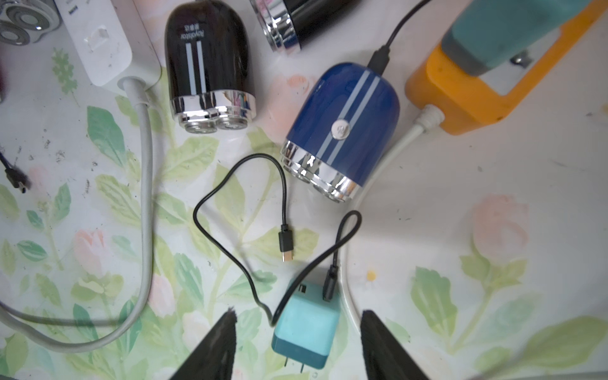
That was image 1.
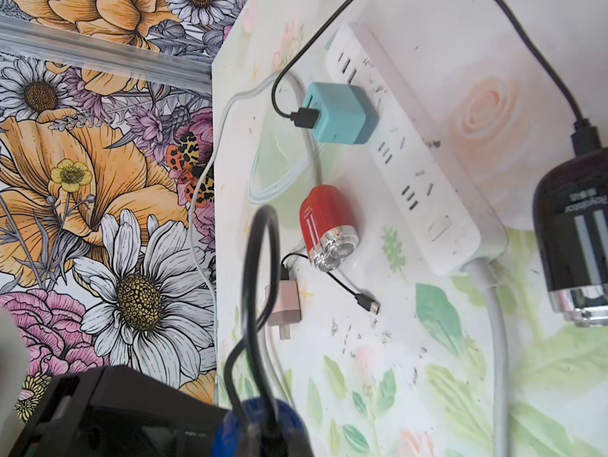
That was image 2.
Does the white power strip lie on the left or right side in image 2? right
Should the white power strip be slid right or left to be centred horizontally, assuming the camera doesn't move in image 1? right
